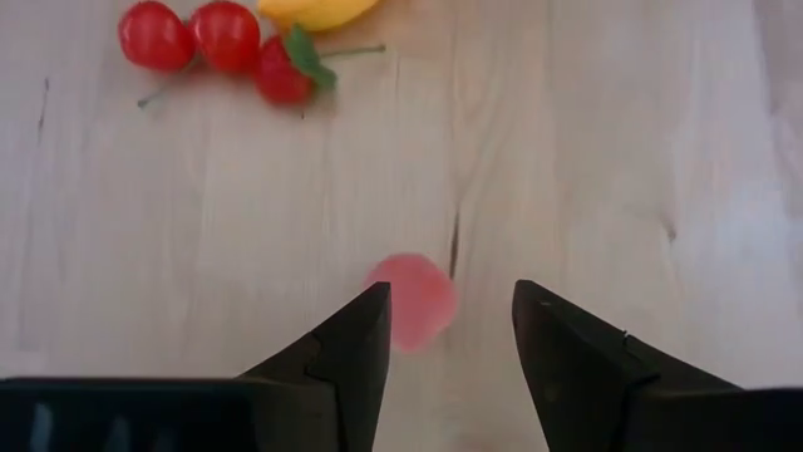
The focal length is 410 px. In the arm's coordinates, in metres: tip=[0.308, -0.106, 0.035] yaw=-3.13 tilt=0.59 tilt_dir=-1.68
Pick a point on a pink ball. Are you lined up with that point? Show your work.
Pink ball: at (422, 288)
Spot straight below the gripper: (426, 308)
Error right in the image: about -0.001 m
Error up in the image: about 0.007 m
Image right, in the arm's axes = (cos(yaw), sin(yaw)) = (cos(-3.13), sin(-3.13)) = (-1.000, -0.012)
Image up, in the arm's axes = (-sin(yaw), cos(yaw)) = (0.012, -1.000)
Move = error right * image right + error up * image up = -0.001 * (-1.000, -0.012) + 0.007 * (0.012, -1.000) = (0.001, -0.007) m
New position = tip + move = (0.308, -0.106) + (0.001, -0.007) = (0.309, -0.113) m
Distance to move = sqrt(0.001^2 + (-0.007)^2) = 0.007 m
Lined up (within 0.02 m)? 0.007 < 0.02, so yes
